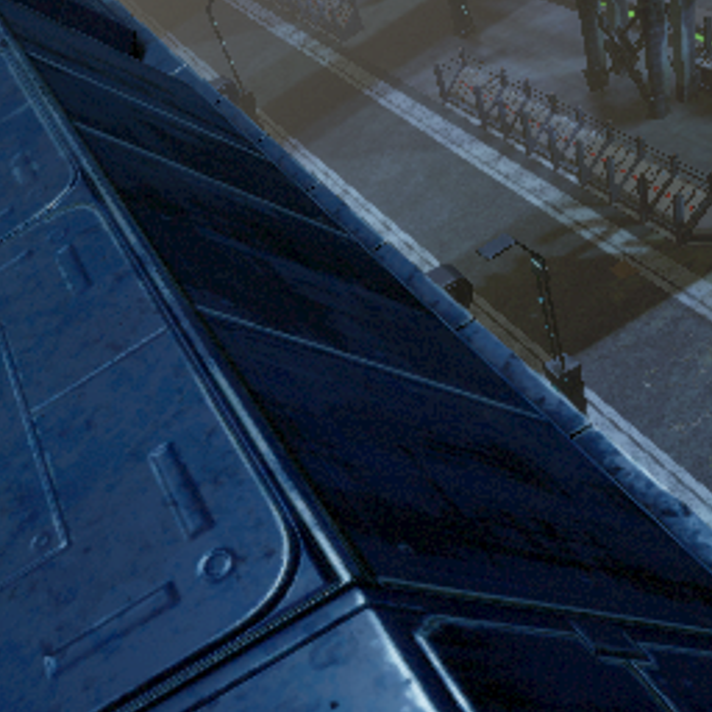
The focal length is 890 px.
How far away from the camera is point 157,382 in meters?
1.29

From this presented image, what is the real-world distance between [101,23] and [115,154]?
2.71m

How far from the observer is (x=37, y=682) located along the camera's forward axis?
95cm

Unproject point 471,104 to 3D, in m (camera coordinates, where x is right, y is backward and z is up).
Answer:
(3.13, -29.57, 7.12)

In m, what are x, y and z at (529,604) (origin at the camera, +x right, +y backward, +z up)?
(0.21, -1.10, -0.31)

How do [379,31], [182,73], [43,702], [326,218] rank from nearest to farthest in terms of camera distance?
[43,702] → [326,218] → [182,73] → [379,31]

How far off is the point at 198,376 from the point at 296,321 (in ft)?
1.40

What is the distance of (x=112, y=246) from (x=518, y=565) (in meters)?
0.92

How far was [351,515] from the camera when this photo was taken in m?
1.06

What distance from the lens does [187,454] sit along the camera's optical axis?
3.79 feet

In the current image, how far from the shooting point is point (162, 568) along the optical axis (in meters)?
1.02

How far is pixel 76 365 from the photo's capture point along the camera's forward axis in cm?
139

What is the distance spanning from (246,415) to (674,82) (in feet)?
92.5

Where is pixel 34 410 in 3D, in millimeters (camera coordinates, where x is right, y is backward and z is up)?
(-505, -1345, -86)

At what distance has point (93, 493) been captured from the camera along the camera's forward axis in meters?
1.16

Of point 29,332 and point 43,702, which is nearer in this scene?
point 43,702

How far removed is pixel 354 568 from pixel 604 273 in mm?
22459

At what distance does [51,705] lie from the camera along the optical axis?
3.02 feet

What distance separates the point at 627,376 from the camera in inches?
791

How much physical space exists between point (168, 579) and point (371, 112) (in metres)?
32.0

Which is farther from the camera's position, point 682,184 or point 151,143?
point 682,184

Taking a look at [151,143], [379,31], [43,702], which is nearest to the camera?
[43,702]

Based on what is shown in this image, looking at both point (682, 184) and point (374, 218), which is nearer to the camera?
point (682, 184)
